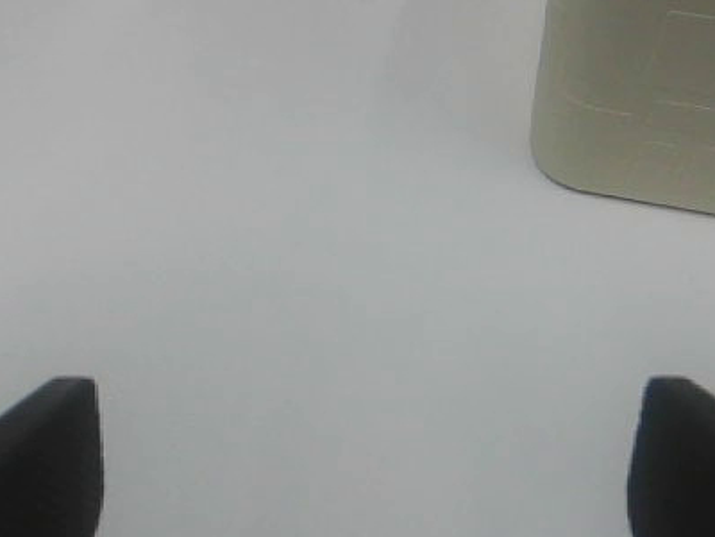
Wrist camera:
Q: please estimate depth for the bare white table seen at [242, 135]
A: Its depth is about 49.5 cm.
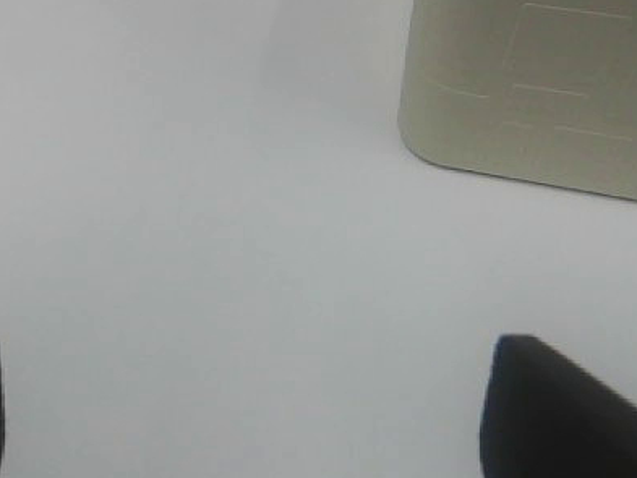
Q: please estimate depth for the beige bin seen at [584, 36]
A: Its depth is about 38.3 cm.
